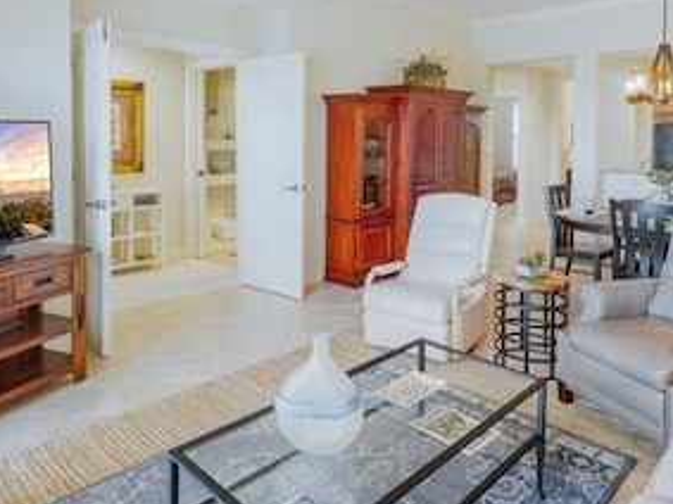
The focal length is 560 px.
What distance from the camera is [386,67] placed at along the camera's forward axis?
17.9 feet

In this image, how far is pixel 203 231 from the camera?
6.24 metres

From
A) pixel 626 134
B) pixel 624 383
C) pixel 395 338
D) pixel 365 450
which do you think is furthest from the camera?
pixel 626 134

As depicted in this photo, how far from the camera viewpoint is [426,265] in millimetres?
3686

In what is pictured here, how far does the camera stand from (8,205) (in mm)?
2888

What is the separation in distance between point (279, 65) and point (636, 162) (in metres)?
5.61

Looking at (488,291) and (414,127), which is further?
(414,127)

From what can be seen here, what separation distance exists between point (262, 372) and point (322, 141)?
240 centimetres

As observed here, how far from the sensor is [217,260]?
20.1 ft

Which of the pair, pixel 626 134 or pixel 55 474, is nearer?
pixel 55 474

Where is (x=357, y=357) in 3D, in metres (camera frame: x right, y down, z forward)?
(0.15, 0.59, 3.48)

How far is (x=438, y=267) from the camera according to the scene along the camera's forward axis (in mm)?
3638

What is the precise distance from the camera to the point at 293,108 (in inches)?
178

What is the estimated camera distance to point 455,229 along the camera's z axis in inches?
142

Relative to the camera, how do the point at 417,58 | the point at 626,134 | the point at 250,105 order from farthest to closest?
the point at 626,134 > the point at 417,58 > the point at 250,105

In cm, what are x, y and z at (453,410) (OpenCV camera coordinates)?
(44, 56, 218)

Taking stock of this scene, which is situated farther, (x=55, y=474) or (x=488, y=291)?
(x=488, y=291)

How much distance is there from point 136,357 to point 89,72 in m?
1.76

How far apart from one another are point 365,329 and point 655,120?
22.7ft

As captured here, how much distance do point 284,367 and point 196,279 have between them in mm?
2222

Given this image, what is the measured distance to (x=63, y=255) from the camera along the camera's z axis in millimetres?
2997

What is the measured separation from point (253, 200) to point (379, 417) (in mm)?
3117

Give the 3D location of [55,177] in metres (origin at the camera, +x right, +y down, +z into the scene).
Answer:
(-1.70, -0.49, 3.50)
